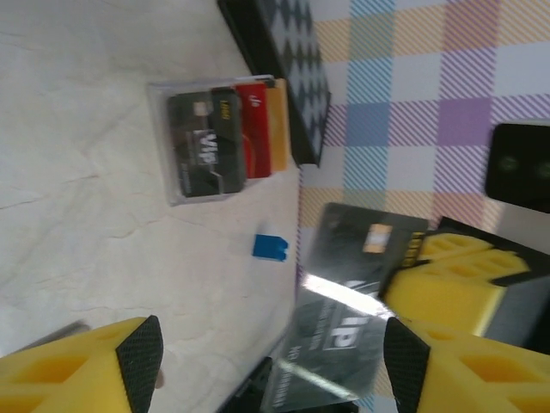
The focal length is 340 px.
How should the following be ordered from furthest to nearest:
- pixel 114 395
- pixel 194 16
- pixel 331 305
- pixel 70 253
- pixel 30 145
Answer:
1. pixel 194 16
2. pixel 70 253
3. pixel 30 145
4. pixel 331 305
5. pixel 114 395

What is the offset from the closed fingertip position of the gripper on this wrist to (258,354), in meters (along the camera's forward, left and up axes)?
(0.435, 0.019, -0.196)

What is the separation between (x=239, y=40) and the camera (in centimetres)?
39.8

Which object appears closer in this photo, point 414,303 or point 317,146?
point 414,303

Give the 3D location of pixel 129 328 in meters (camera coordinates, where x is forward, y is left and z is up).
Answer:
(0.080, 0.033, -0.029)

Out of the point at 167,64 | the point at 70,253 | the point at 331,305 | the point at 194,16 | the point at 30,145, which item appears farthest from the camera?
the point at 194,16

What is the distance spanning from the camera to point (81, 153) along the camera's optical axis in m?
0.218

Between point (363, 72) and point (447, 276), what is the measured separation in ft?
2.125

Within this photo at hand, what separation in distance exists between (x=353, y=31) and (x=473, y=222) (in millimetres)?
448

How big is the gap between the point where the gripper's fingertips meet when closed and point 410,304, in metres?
0.064

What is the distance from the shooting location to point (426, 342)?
0.237 ft

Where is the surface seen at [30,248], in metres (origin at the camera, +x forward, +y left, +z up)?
(0.192, 0.138, -0.023)

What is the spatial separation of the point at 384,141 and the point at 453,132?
0.125 m

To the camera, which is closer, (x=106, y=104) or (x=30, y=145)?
(x=30, y=145)

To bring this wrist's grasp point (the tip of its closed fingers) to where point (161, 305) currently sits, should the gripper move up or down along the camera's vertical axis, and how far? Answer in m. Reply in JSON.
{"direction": "down", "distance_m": 0.052}

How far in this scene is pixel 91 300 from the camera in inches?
9.15

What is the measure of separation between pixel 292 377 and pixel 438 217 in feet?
2.024

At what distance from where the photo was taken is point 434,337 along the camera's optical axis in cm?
7.6

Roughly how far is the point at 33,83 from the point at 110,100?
0.054m

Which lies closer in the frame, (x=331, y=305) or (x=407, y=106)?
(x=331, y=305)

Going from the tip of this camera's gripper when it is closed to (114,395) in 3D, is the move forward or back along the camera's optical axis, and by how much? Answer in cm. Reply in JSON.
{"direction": "back", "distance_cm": 2.6}

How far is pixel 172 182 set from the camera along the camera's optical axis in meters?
0.306

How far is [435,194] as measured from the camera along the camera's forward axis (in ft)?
2.141

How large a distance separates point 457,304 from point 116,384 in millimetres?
115

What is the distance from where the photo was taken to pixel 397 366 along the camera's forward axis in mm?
84

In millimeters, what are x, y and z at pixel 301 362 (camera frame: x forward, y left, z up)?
(127, -12, -58)

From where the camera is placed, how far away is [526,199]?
0.544ft
